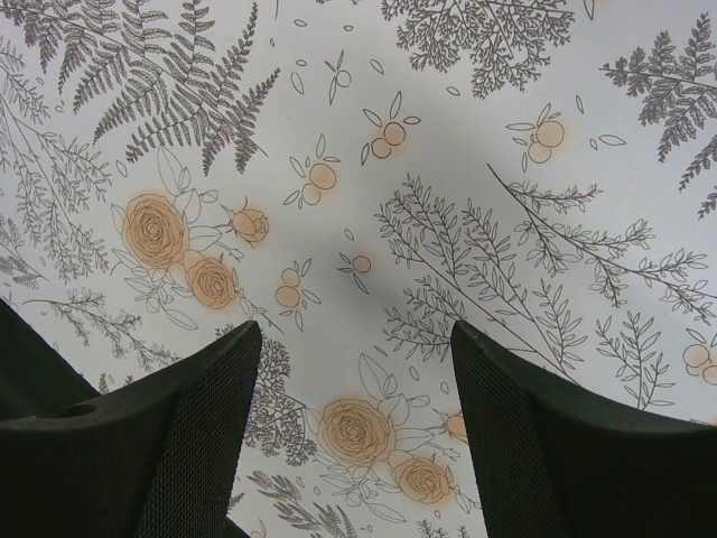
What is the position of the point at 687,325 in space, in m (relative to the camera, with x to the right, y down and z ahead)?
(0.129, 0.020, 0.171)

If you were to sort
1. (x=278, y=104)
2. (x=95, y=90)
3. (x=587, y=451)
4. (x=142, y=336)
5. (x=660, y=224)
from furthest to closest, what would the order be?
(x=142, y=336) → (x=95, y=90) → (x=278, y=104) → (x=660, y=224) → (x=587, y=451)

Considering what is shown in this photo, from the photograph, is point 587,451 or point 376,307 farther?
point 376,307

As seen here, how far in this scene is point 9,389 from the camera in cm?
29.1

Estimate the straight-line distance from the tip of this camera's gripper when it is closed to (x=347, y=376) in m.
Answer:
0.075

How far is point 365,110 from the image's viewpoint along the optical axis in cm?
18.4

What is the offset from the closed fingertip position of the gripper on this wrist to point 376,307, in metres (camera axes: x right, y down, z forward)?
(0.010, -0.004, 0.056)

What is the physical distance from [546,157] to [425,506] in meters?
0.177

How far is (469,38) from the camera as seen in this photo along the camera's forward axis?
6.58 inches

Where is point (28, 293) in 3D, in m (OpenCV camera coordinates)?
(-0.201, 0.012, 0.265)

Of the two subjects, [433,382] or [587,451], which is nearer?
[587,451]

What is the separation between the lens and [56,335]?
10.52 inches

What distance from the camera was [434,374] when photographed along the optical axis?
0.205 meters

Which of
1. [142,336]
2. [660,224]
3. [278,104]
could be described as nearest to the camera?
[660,224]

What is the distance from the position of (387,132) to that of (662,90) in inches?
3.97

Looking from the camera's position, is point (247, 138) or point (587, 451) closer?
point (587, 451)

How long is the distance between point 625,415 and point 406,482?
174 mm

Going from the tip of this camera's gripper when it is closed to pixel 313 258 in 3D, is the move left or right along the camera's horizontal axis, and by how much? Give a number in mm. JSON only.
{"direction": "left", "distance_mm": 20}

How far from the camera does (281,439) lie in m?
0.239

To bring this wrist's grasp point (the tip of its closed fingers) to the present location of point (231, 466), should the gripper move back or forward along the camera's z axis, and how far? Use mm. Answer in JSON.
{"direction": "back", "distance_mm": 34}

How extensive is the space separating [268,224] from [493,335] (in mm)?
115

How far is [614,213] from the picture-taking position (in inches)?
6.62

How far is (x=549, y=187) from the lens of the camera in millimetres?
172

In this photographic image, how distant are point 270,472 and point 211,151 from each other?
175 mm

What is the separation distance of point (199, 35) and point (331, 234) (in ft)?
0.351

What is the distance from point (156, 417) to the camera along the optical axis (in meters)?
0.075

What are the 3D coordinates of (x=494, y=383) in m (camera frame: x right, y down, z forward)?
(0.032, 0.025, 0.102)
